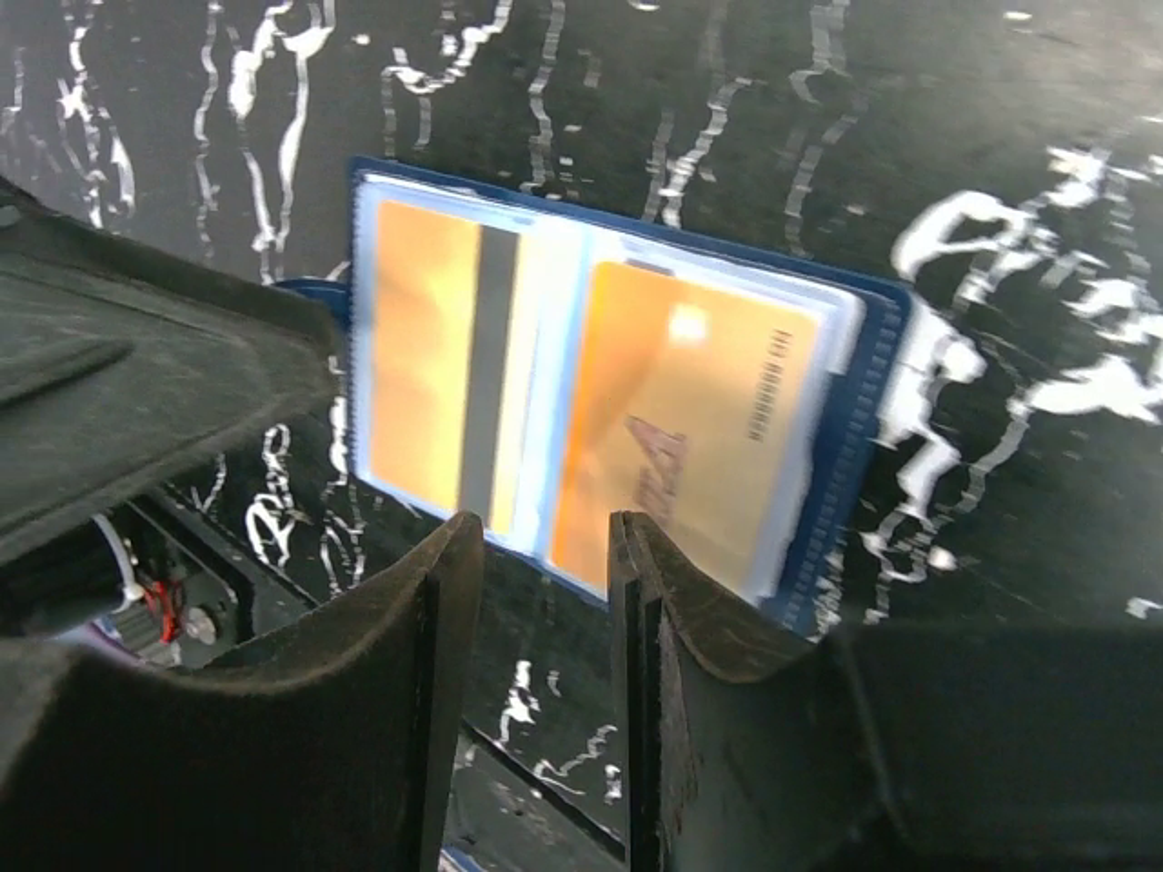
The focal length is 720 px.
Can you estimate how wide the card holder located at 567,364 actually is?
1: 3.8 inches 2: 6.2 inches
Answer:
1
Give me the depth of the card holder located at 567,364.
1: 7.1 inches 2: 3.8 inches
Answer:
1
